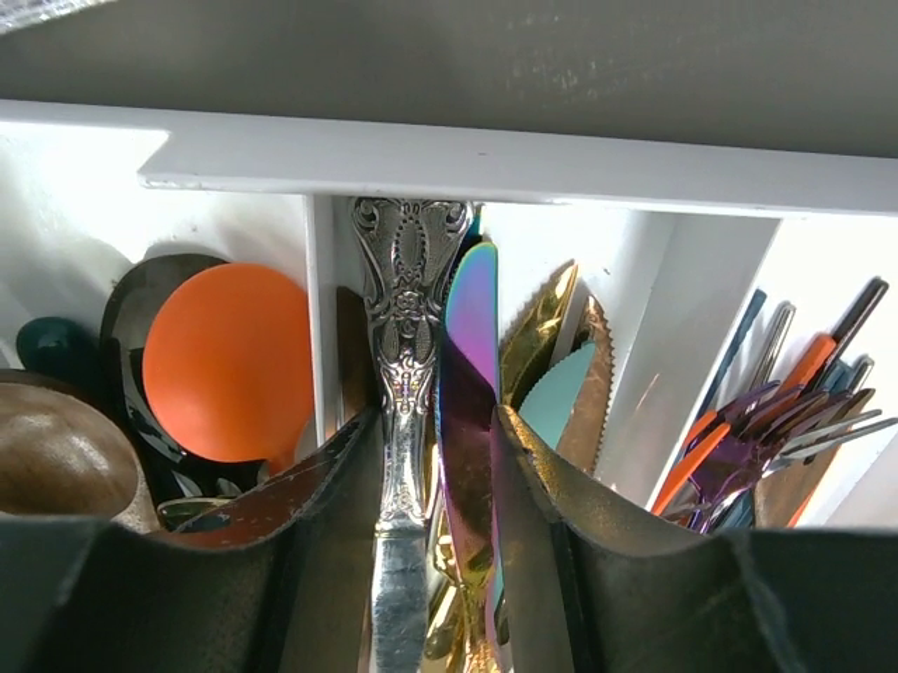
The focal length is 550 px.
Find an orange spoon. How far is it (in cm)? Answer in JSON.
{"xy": [229, 342], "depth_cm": 11.1}
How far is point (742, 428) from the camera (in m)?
0.156
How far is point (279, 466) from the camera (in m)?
0.133
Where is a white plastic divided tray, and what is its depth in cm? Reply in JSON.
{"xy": [675, 230], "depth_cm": 12.8}
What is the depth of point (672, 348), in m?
0.131
